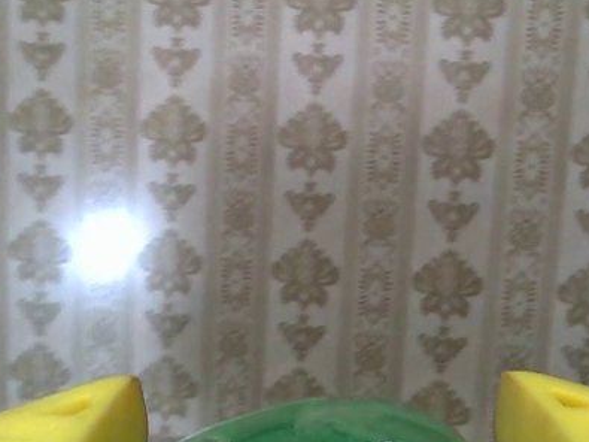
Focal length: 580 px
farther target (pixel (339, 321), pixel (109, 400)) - pixel (339, 321)
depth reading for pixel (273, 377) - 0.61 metres
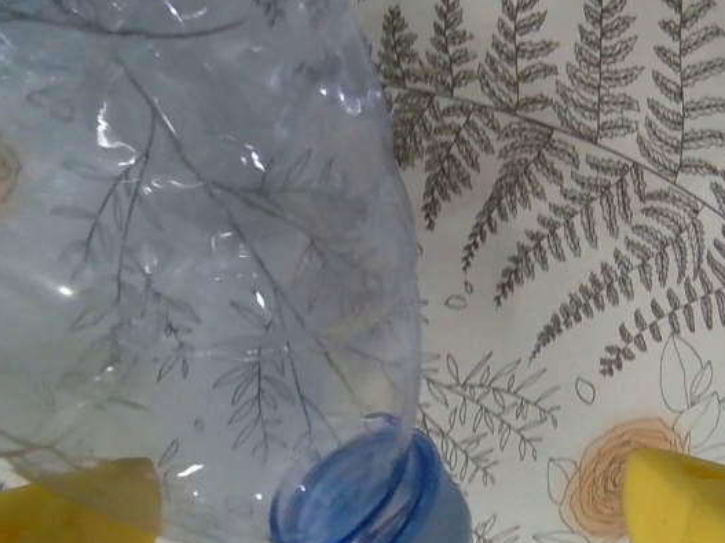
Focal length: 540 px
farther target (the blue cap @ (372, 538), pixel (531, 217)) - pixel (531, 217)
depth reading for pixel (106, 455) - 0.11 metres
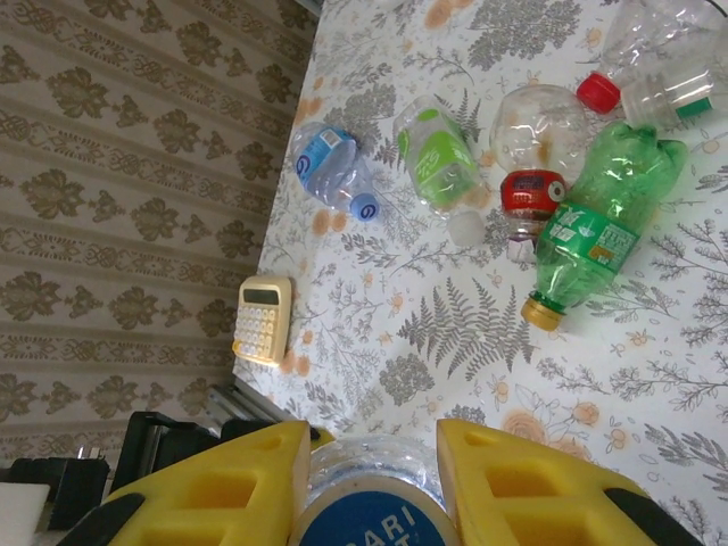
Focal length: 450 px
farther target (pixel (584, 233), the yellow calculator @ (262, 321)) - the yellow calculator @ (262, 321)
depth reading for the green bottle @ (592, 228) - 0.31 metres
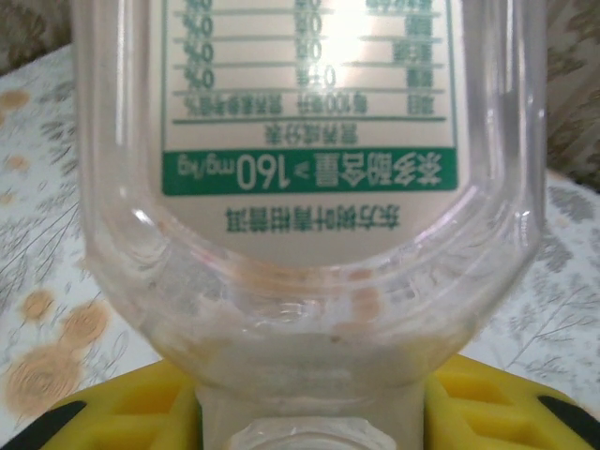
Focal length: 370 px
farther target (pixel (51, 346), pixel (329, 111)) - pixel (51, 346)
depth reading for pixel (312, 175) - 0.06 metres
